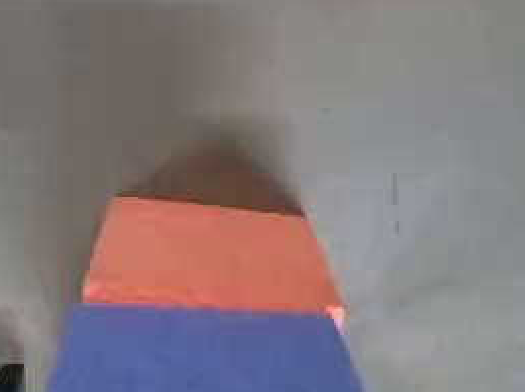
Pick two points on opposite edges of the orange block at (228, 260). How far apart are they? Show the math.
Real span: about 5.8 cm
Edges: (94, 247), (327, 271)
Span in the image = sqrt((327 - 94)^2 + (271 - 247)^2) = 234 px
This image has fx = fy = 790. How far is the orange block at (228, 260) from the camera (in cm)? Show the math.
Depth = focal length * real span / span in the image = 790 * 5.8 / 234 = 19.6 cm
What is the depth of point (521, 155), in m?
0.245
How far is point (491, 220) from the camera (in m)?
0.250
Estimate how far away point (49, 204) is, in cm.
23.0
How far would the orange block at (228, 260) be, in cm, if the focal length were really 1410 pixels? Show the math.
Depth = focal length * real span / span in the image = 1410 * 5.8 / 234 = 34.9 cm
